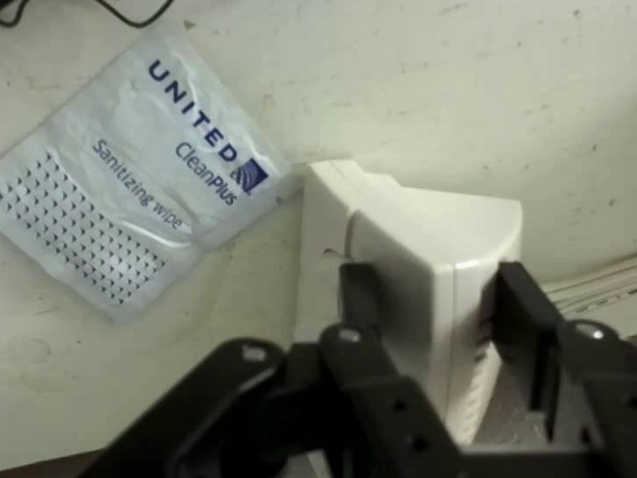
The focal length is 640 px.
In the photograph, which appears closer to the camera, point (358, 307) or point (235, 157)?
point (358, 307)

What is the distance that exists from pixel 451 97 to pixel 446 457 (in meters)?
0.138

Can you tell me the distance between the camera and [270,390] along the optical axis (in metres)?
0.115

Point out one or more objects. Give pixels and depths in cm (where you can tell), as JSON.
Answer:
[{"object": "pale cord", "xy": [618, 278]}, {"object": "sanitizing wipe packet", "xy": [133, 177], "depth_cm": 18.7}]

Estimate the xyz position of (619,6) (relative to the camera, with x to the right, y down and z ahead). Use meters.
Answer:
(0.092, -0.071, 0.195)

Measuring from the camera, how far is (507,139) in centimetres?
21.0

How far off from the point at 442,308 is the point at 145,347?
0.379 feet

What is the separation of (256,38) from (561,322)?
0.113 metres

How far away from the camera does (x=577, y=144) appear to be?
214 mm

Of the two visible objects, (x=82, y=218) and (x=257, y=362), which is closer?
(x=257, y=362)

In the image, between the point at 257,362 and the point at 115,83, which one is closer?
the point at 257,362

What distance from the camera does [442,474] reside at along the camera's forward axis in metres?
0.081

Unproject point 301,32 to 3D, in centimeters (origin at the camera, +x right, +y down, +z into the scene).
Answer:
(-0.5, -6.0, 18.4)

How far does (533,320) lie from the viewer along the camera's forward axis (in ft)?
0.450

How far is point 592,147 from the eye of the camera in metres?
0.216

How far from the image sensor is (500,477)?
0.090 meters

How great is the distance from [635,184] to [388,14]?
4.30 inches

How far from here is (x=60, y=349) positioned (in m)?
0.220
